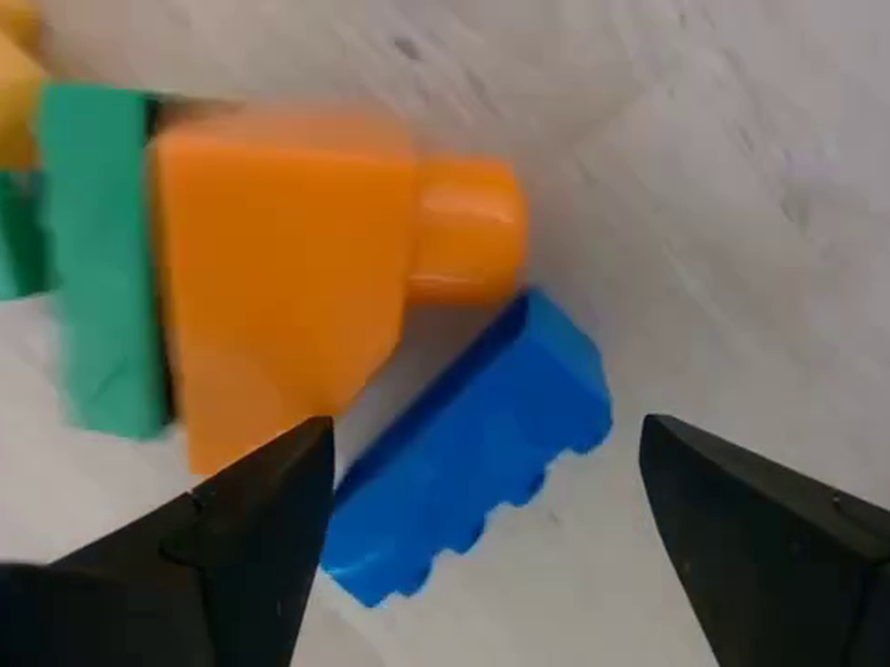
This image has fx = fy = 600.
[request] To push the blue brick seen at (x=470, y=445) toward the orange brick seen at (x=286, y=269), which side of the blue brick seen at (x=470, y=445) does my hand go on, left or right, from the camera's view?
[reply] Right
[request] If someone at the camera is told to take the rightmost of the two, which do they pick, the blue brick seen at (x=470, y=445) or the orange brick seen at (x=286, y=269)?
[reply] The blue brick
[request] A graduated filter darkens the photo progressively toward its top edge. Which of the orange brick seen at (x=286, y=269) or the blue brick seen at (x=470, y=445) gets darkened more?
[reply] The orange brick
